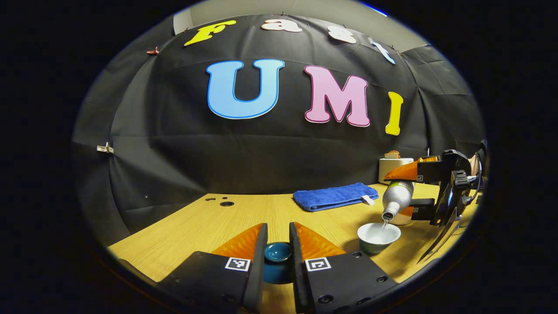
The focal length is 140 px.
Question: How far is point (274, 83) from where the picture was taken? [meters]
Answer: 0.482 m

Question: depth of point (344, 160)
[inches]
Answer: 24.8 in

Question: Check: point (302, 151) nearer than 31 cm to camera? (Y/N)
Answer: N

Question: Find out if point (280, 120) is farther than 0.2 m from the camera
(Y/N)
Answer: Y

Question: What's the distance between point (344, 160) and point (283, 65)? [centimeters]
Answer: 57.6 cm

